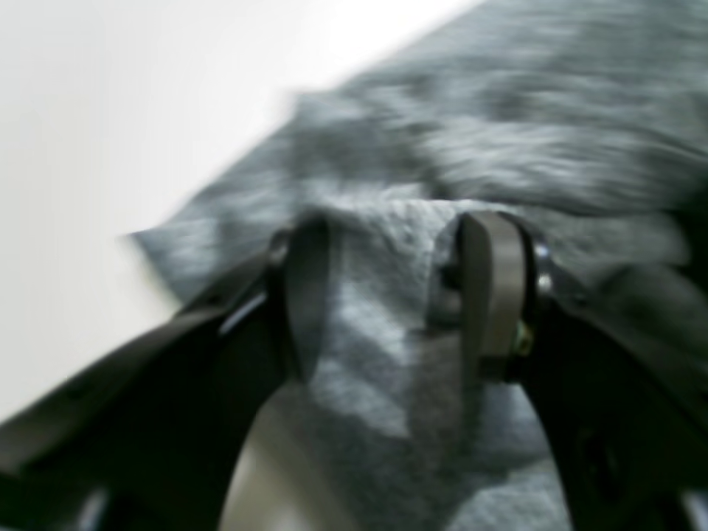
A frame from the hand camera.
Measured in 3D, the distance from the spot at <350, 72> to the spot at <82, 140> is 112 millimeters.
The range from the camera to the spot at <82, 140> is 177 millimeters.
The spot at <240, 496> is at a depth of 157 millimeters.
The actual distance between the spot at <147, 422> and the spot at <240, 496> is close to 115 millimeters.
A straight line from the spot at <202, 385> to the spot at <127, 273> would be 114 millimeters long.
